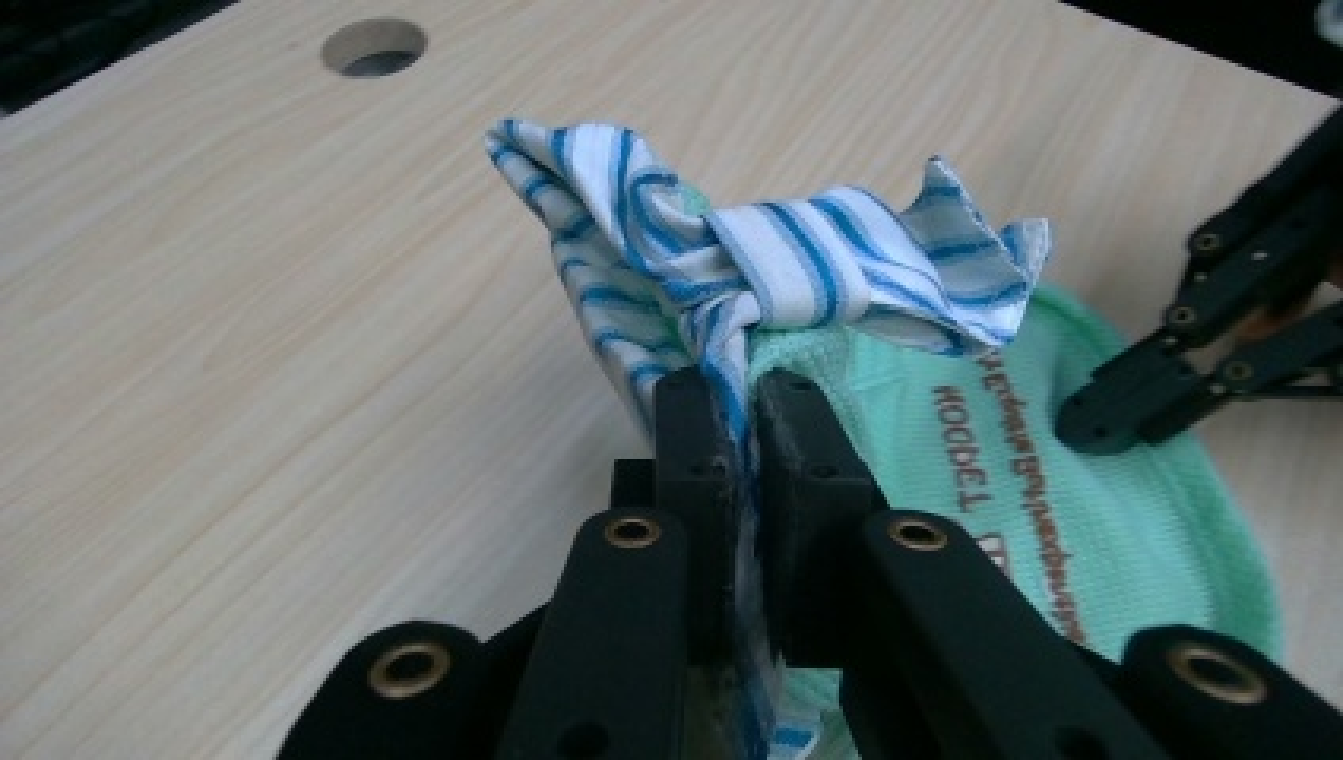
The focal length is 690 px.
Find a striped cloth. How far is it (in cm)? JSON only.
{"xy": [682, 277], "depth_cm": 10.7}
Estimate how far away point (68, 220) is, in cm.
26.6
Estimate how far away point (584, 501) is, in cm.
21.0
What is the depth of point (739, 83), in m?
0.32
